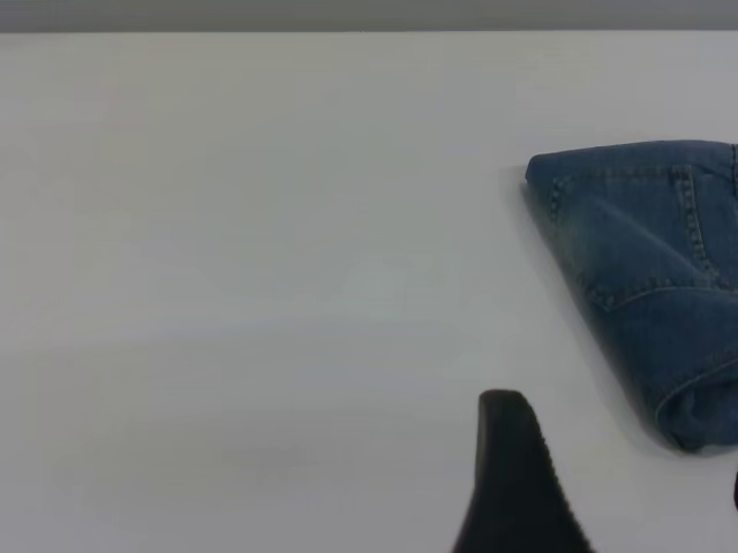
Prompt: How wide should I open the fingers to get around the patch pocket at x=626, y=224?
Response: Approx. 4.3 in

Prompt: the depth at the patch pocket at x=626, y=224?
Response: Approx. 21.6 in

